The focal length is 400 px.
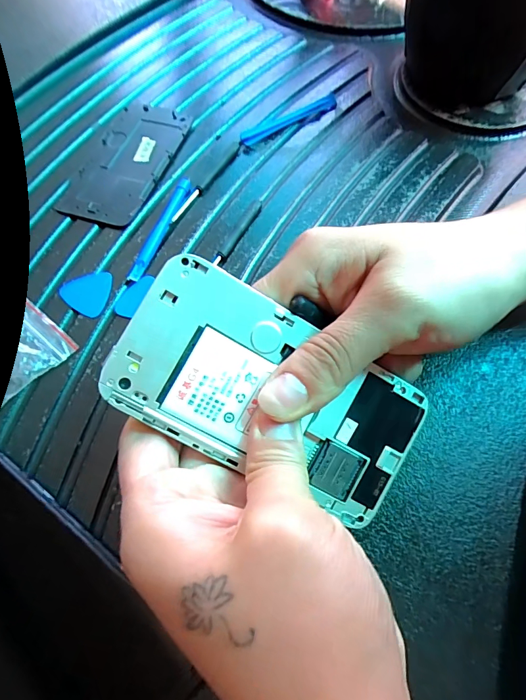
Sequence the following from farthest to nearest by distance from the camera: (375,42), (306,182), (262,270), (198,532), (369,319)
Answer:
1. (375,42)
2. (306,182)
3. (262,270)
4. (369,319)
5. (198,532)

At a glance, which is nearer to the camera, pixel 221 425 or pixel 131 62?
pixel 221 425

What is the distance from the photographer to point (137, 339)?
14.3 cm

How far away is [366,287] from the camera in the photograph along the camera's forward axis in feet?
0.457

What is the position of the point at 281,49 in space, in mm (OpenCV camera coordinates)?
(16, -260, 349)

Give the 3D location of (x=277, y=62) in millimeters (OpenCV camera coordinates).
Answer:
(12, -245, 344)

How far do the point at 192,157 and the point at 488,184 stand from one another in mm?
209

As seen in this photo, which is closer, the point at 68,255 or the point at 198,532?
the point at 198,532

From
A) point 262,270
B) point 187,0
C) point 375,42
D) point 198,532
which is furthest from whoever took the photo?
point 187,0

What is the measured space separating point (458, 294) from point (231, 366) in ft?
0.265

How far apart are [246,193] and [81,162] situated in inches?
4.99

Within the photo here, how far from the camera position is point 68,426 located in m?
0.216

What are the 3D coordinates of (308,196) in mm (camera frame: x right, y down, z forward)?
(30, -103, 272)

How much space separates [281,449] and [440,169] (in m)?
0.240

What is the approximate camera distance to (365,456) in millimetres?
159

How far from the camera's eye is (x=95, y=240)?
0.265 m

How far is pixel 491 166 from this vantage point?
28.8 centimetres

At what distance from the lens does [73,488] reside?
201mm

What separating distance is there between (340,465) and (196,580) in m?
0.074

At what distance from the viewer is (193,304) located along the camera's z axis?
0.479 feet

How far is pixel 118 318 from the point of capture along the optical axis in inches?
9.41

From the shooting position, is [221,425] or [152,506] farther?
[221,425]

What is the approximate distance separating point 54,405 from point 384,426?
0.171 meters
